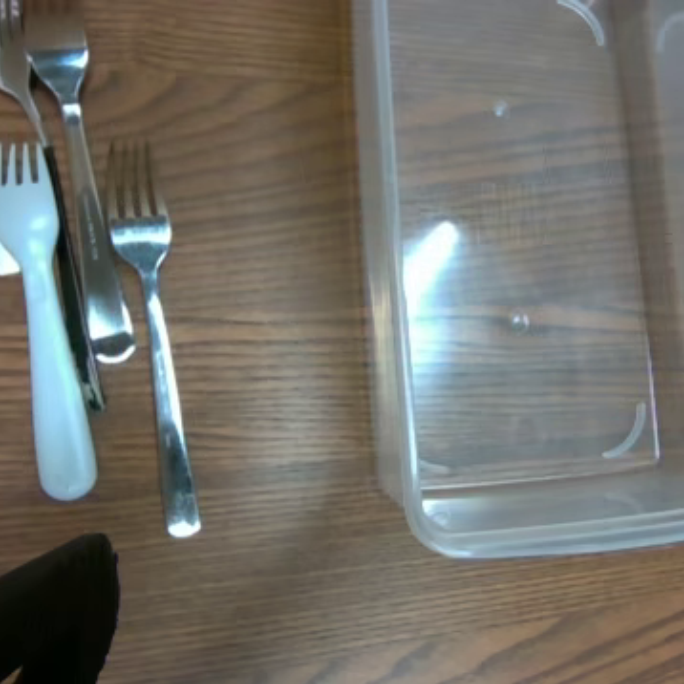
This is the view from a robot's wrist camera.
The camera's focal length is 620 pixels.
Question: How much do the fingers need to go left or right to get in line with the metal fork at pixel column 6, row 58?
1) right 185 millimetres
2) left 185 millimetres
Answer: 2

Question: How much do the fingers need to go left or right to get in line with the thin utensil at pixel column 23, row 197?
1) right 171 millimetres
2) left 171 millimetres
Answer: 2

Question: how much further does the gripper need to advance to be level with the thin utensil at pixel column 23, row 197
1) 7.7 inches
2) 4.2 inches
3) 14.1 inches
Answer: 1

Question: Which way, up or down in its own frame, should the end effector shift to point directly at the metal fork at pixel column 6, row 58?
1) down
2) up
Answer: 2

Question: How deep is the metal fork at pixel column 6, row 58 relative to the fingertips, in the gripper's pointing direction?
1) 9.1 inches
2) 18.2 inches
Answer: 1

